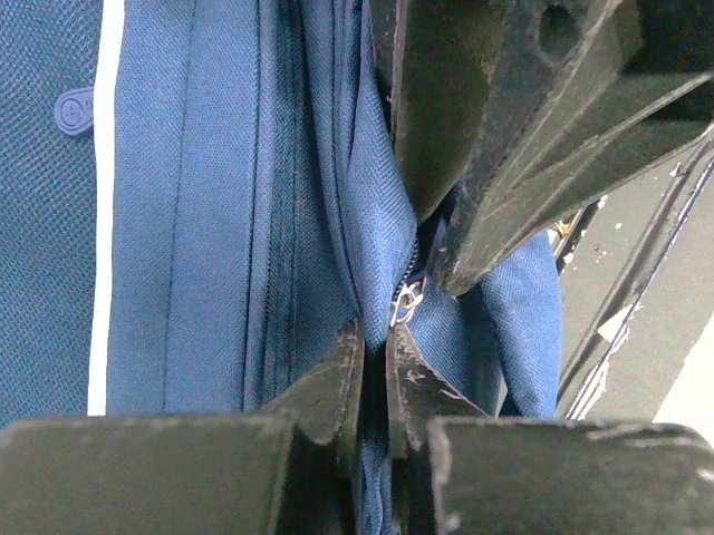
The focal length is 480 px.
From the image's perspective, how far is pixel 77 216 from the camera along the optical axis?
160 millimetres

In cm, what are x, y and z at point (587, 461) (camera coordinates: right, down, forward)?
(1.5, 1.3, 3.1)

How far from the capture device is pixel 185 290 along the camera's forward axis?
0.474ft

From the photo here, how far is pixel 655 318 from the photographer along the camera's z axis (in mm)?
324

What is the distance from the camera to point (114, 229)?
14.4cm

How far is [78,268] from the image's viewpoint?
16.2cm

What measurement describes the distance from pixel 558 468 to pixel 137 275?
13.9cm

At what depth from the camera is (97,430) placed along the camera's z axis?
1.36 inches

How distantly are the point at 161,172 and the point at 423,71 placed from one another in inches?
3.18

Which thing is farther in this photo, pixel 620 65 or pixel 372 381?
pixel 372 381

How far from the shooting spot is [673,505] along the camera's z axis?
29 mm

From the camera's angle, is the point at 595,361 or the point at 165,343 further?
the point at 595,361

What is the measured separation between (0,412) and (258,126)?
134 mm

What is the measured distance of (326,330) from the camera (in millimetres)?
147

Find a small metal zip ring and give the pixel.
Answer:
[403,301]

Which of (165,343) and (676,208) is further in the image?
(676,208)

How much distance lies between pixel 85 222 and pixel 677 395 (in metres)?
0.38

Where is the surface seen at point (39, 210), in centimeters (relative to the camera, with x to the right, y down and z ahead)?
(-10.3, -1.9, 16.1)
